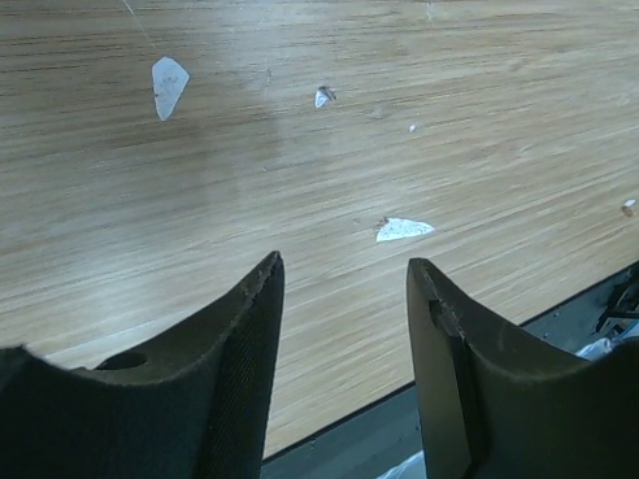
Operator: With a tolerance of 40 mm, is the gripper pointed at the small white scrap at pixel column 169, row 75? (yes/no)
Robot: No
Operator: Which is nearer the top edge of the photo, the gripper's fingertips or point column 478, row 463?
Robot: The gripper's fingertips
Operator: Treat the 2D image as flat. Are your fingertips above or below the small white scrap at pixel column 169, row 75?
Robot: Below
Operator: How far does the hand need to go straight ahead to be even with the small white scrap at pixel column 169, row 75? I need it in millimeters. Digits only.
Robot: 24
